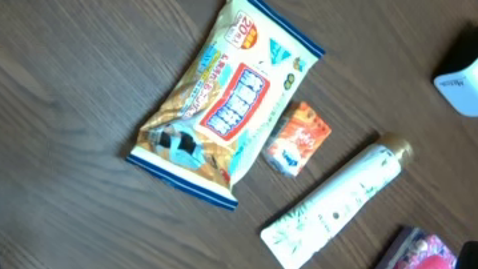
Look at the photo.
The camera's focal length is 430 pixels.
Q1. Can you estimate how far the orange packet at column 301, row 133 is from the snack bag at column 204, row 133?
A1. Estimated: 4.6in.

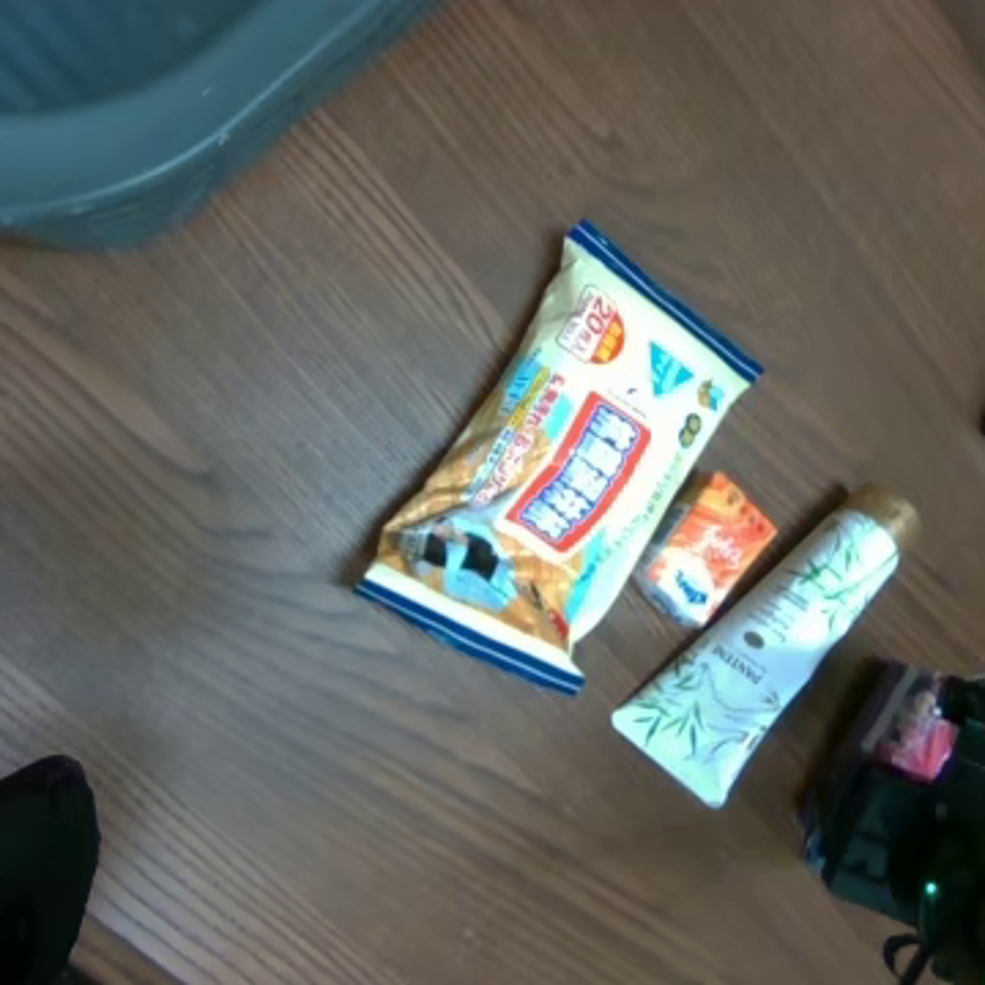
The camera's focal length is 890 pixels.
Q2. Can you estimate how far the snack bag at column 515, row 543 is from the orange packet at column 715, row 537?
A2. Estimated: 4.5in.

